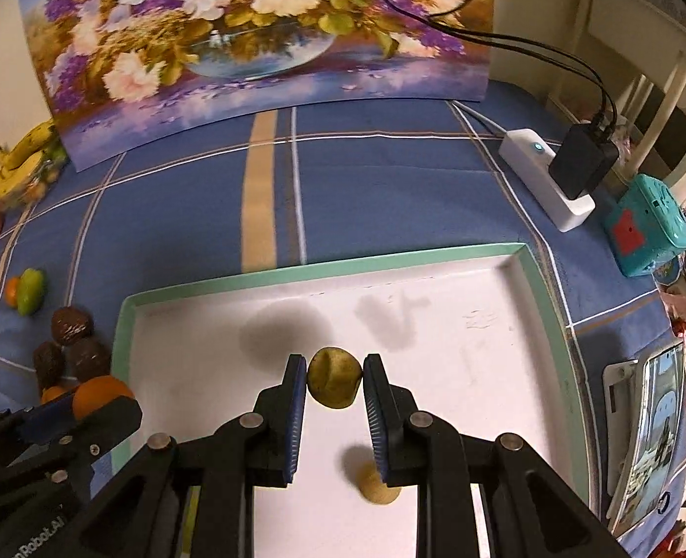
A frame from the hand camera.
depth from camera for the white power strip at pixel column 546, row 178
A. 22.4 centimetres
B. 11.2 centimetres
A
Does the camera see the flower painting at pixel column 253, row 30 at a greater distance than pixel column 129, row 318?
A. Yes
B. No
A
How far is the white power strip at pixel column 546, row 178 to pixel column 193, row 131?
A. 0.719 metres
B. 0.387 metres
B
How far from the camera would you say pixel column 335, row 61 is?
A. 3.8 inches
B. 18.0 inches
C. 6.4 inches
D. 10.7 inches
D
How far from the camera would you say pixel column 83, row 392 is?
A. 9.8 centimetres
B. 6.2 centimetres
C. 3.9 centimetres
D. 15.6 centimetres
A
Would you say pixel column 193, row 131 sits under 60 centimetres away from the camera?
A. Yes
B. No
A
